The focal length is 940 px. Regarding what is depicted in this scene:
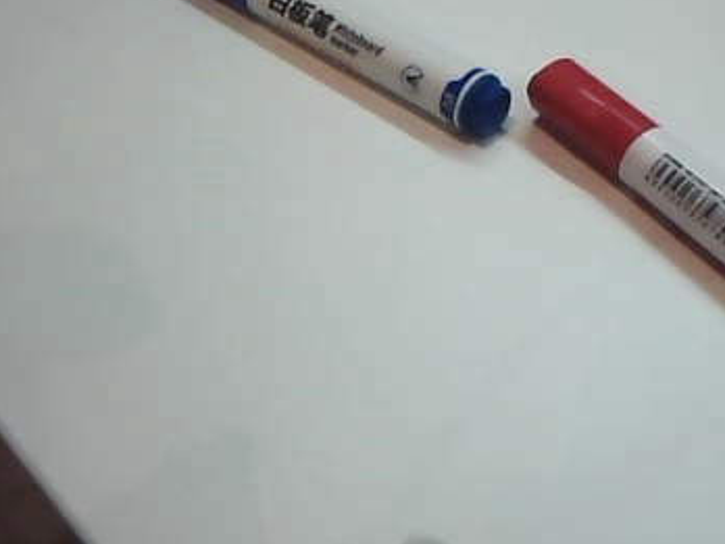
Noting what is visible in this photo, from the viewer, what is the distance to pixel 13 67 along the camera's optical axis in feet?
0.861

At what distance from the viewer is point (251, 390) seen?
19.4 centimetres

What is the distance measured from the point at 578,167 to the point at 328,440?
0.087m

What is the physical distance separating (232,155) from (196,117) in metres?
0.017

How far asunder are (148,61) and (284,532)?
13.9cm

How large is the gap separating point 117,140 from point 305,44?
2.17 inches

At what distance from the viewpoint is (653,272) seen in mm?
199

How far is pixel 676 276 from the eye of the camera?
0.649 feet

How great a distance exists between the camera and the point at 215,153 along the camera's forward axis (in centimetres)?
23.5

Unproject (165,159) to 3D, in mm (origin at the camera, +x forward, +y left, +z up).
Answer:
(236, 47, 28)

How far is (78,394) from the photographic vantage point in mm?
199

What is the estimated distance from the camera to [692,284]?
196 millimetres

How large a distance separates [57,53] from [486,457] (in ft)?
0.541

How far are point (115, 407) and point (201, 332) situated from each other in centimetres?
2.2

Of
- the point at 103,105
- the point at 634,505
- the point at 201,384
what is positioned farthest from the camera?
the point at 103,105

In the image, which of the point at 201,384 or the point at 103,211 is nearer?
the point at 201,384

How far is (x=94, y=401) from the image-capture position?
0.647 feet

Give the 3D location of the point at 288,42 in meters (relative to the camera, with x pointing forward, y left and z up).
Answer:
(0.257, 0.020, 0.062)

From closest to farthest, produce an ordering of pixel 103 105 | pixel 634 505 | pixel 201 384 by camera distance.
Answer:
pixel 634 505 → pixel 201 384 → pixel 103 105

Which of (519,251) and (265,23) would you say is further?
(265,23)

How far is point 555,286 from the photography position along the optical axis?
0.200 metres

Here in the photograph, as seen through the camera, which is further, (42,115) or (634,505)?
(42,115)

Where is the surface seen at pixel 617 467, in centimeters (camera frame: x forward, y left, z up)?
(17.5, -4.7, -3.6)
